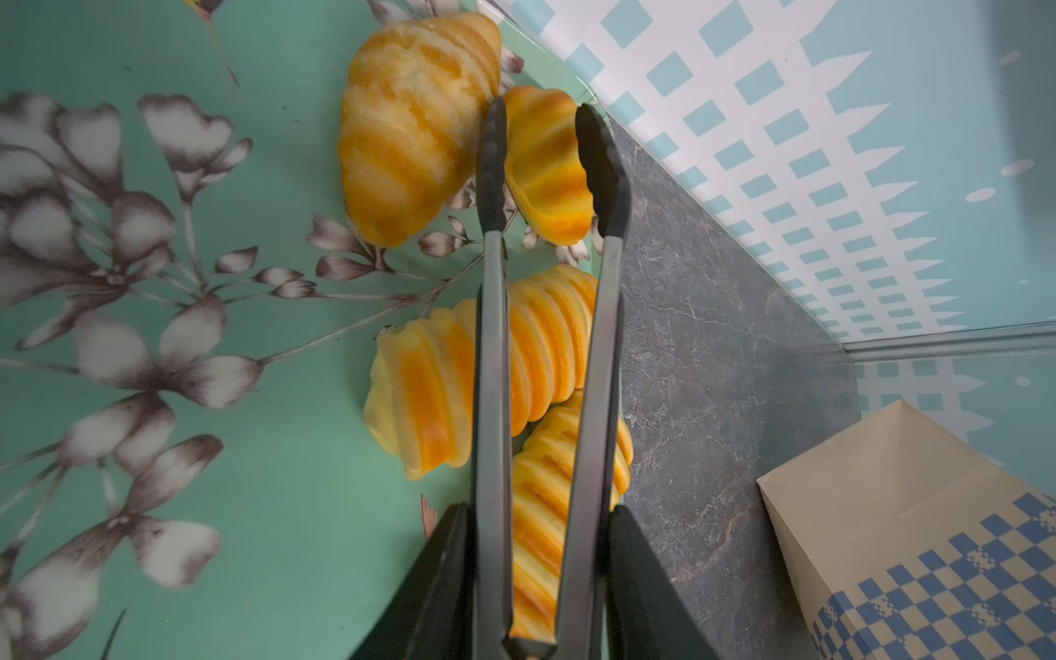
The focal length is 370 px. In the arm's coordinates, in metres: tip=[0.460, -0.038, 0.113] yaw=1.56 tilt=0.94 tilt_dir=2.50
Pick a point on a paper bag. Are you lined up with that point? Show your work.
Paper bag: pixel (918, 537)
Going straight down, the gripper lands at: (532, 532)
Error right in the image ≈ 0.375 m
Error up in the image ≈ -0.062 m
Image right, in the arm's axes = (cos(yaw), sin(yaw)) = (cos(1.56), sin(1.56)) = (0.011, 1.000)
Image up, in the arm's axes = (-sin(yaw), cos(yaw)) = (-1.000, 0.011)
Move = error right * image right + error up * image up = 0.375 * (0.011, 1.000) + (-0.062) * (-1.000, 0.011) = (0.066, 0.374) m
Goal = tip + move = (0.460, -0.038) + (0.066, 0.374) = (0.526, 0.336) m
Length of the move = sqrt(0.066^2 + 0.374^2) = 0.380 m
Lined up (within 0.02 m)? 0.380 >= 0.02, so no
